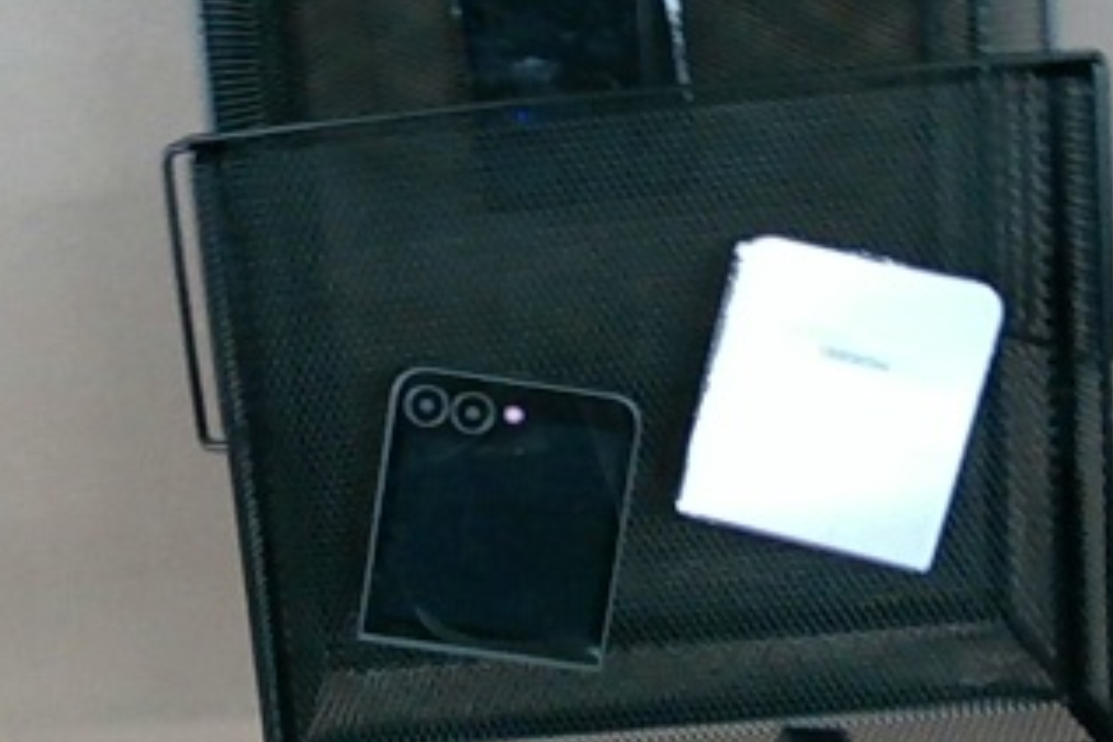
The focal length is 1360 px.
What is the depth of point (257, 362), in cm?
40.5
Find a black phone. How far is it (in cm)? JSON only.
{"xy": [498, 516], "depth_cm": 38.8}
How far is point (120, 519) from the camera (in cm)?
53.9
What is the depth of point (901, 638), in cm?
46.9
